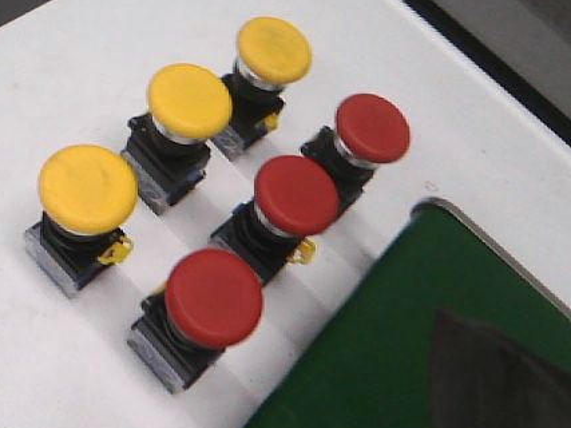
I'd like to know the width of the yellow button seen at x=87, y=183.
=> 3.7 centimeters
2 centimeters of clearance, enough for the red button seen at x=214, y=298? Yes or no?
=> No
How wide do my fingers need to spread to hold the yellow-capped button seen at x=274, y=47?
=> 3.7 centimeters
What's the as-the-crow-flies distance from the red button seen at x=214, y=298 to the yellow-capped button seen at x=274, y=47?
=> 13.3 centimeters
